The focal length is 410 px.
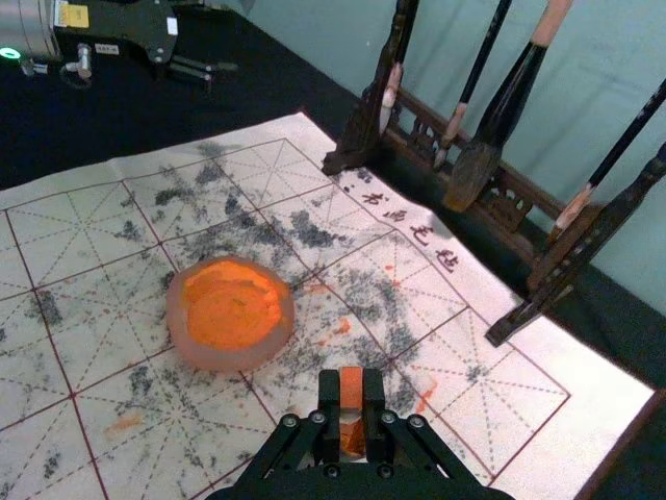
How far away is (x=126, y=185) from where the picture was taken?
0.407m

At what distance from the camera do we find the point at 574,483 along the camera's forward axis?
267 mm

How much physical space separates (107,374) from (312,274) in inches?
6.80

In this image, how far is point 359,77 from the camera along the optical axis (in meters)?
0.600

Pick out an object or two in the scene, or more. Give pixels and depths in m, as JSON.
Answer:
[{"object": "block", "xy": [352, 388], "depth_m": 0.159}]

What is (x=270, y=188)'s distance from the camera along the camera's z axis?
1.438 ft

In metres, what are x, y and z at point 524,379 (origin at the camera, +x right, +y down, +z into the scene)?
(0.151, 0.101, 0.317)

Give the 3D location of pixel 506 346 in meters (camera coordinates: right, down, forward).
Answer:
(0.145, 0.079, 0.337)

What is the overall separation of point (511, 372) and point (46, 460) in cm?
32.1

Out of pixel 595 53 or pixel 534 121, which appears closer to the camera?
pixel 595 53

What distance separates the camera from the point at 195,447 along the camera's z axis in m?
0.253

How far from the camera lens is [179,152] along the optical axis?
1.508ft

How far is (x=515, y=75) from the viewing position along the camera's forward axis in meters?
0.281

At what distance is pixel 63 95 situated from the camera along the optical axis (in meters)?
0.500

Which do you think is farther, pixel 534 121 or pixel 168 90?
pixel 168 90

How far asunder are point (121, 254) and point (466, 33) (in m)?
0.426

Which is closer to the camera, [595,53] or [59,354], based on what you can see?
[59,354]

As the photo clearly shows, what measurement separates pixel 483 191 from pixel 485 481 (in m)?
0.226
